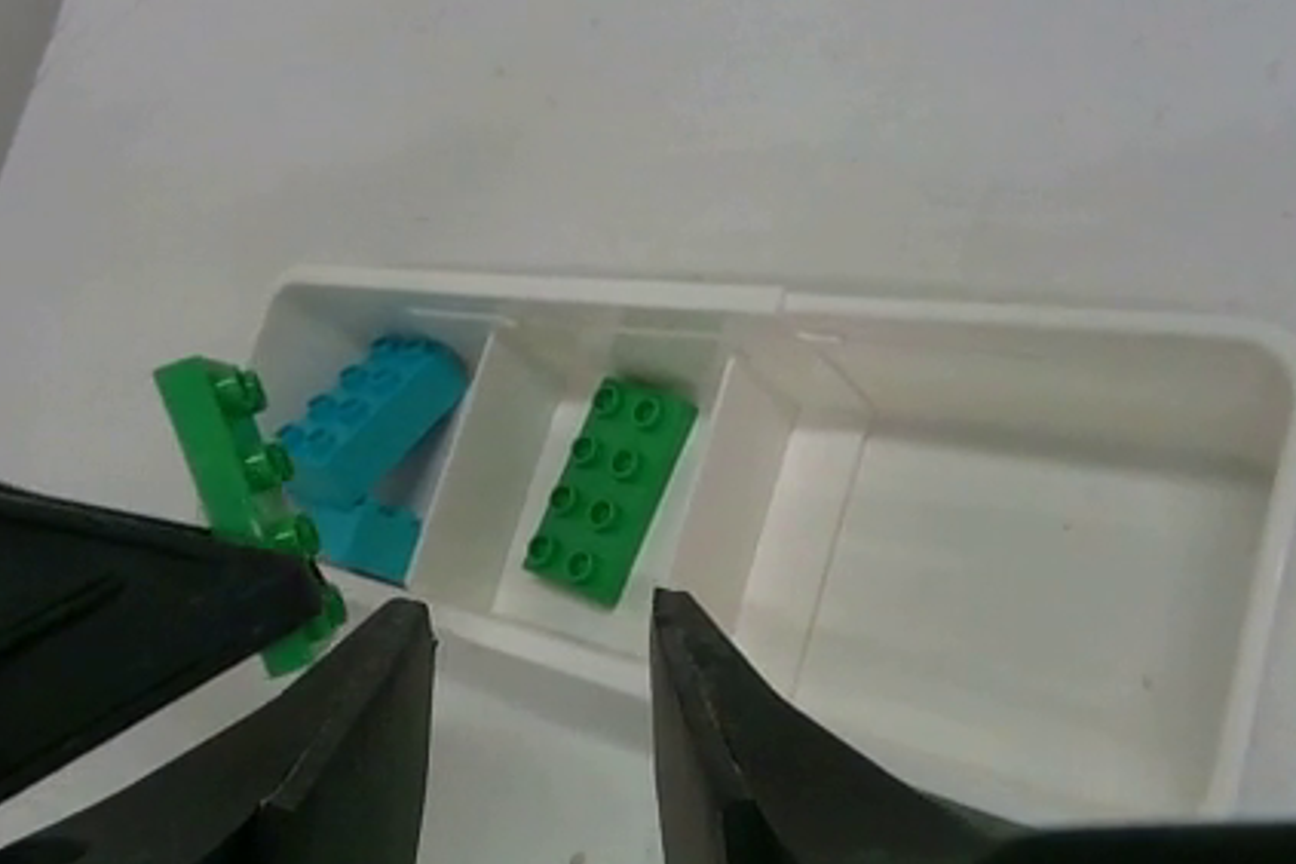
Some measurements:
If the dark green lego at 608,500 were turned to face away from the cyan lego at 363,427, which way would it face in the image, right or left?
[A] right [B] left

[A]

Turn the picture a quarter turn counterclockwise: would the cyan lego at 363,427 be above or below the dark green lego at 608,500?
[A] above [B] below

[B]

